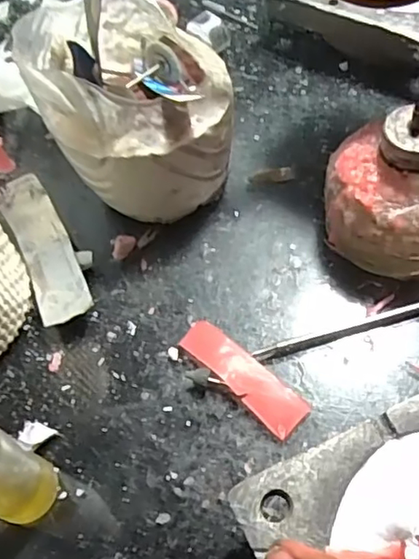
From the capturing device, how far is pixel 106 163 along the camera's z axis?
0.909 ft

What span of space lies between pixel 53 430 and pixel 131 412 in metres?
0.036

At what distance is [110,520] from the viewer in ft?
0.827

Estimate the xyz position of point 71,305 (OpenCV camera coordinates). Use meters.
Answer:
(-0.066, 0.013, 0.294)

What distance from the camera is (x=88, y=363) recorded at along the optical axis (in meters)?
0.291

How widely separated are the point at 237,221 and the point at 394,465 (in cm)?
15.9

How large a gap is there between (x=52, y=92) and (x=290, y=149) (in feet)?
0.473

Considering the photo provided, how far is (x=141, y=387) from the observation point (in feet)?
0.924

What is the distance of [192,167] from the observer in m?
0.287

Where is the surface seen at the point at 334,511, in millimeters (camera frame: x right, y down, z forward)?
(45, 84, 203)

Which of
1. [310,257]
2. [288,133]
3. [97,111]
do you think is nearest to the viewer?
[97,111]

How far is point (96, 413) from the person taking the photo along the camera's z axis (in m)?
0.278

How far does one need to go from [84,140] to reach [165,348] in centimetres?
10.3

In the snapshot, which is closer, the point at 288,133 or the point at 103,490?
the point at 103,490

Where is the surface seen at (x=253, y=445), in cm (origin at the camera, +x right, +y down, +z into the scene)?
(2.0, 7.5, 26.0)

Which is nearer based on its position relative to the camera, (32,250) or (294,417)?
(294,417)

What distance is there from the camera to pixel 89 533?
251 millimetres

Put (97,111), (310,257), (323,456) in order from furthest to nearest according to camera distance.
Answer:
(310,257), (97,111), (323,456)

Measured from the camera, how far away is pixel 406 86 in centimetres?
36.0

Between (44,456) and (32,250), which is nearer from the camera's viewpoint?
(44,456)

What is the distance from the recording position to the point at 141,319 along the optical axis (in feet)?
0.986

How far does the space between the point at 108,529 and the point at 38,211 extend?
0.169 metres

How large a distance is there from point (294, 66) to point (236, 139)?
7.0cm
